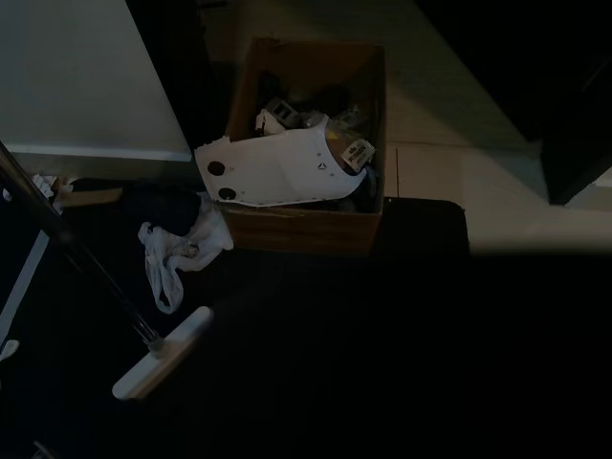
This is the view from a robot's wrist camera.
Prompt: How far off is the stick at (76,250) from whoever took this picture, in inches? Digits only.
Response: 12.1

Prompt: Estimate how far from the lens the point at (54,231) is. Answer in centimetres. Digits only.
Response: 28.5

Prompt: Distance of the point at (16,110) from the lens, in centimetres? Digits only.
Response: 56.9

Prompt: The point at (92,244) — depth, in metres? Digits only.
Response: 0.621

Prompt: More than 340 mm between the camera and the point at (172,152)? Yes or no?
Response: Yes

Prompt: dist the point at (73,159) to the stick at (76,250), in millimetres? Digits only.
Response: 407

